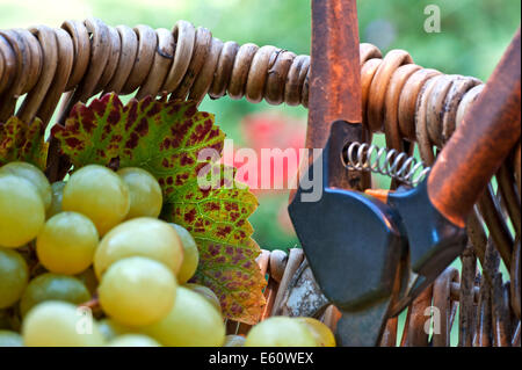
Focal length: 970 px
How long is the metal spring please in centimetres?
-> 2cm
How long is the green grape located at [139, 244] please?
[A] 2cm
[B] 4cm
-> A
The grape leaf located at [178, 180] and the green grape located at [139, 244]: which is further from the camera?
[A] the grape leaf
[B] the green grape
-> A
